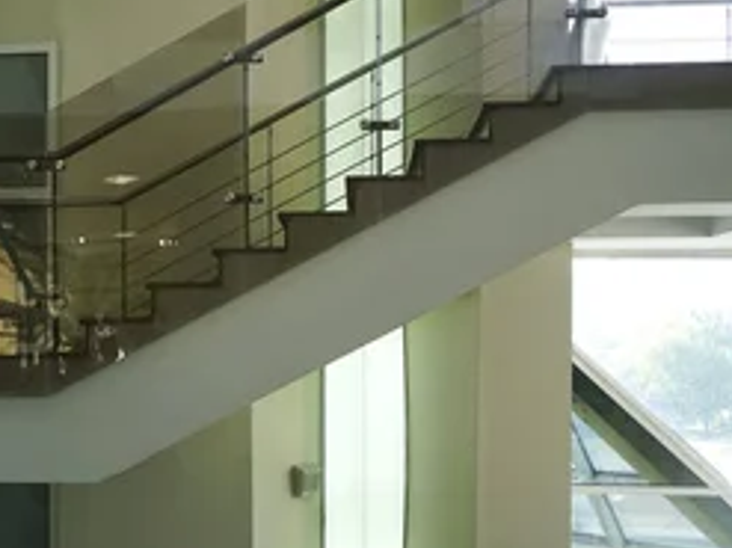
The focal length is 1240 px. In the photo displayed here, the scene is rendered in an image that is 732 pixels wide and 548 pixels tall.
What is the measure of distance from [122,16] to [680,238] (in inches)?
127

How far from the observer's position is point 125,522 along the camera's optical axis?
6.08 metres

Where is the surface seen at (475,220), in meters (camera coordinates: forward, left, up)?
(4.53, -0.39, 0.19)

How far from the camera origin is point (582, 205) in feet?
15.0

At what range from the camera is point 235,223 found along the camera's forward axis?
4.70m

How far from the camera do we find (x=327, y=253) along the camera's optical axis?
14.9 feet

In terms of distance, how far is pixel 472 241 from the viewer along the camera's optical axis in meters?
4.52

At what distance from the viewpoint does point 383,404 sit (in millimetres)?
6830

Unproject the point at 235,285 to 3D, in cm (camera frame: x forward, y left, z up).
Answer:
(455, 48, -4)

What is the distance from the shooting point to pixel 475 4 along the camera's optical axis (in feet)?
15.9

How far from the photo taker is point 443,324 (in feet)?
21.4

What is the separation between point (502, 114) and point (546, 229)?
1.47ft

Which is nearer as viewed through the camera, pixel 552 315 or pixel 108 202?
pixel 108 202

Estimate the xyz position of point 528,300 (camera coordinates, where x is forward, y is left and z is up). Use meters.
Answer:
(6.27, -0.80, -0.14)

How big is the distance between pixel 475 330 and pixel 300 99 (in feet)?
6.21

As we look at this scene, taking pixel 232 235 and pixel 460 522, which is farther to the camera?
pixel 460 522

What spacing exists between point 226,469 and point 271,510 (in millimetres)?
323

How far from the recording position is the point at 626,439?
27.0 ft

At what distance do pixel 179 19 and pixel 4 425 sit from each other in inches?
98.6

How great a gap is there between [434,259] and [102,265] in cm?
128

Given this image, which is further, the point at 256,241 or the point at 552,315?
the point at 552,315
